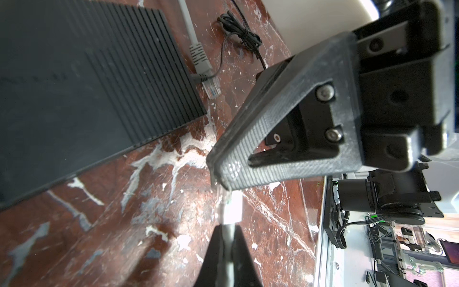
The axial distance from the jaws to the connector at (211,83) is 3 in.
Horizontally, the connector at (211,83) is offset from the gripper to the left.
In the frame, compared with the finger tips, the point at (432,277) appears lower.
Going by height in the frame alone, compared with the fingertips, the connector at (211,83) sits higher.
